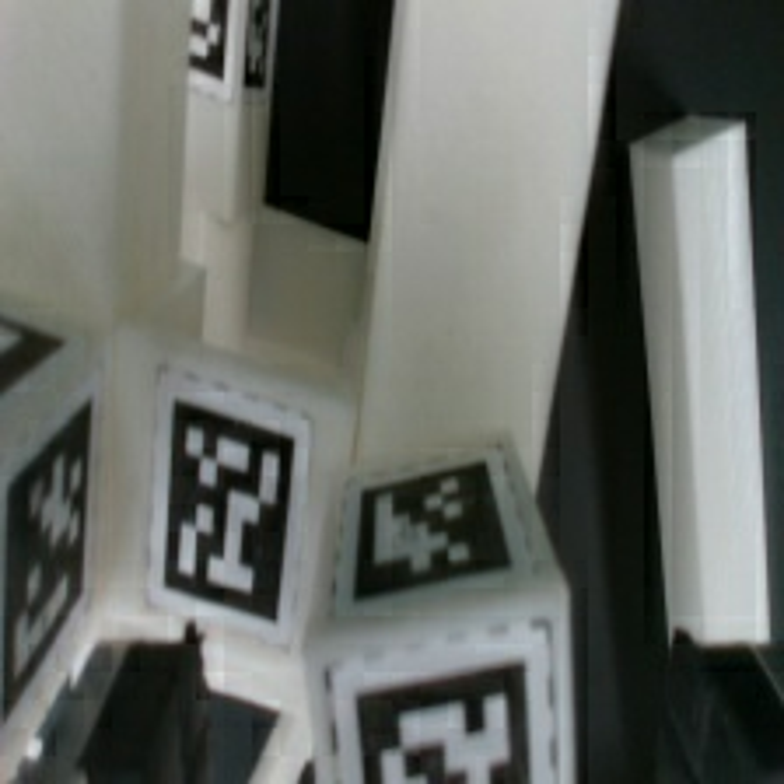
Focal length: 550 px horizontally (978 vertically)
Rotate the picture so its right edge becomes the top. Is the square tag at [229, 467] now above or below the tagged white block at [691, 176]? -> below
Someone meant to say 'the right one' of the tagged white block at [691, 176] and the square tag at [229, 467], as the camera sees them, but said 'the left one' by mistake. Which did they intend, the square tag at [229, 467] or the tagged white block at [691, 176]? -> the tagged white block
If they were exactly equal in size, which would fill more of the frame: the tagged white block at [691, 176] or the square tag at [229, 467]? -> the square tag
